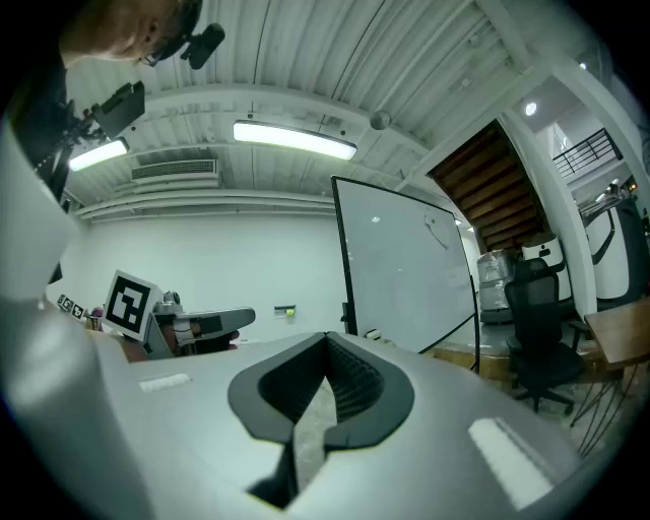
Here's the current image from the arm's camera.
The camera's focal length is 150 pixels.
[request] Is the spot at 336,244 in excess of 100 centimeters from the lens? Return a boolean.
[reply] True
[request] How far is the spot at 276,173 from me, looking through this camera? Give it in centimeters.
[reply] 200.6 centimeters.
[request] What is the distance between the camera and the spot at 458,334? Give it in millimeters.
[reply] 1512 millimeters.
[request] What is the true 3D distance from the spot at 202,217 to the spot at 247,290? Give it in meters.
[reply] 1.376 meters.
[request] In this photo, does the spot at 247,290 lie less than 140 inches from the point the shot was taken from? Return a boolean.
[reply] True
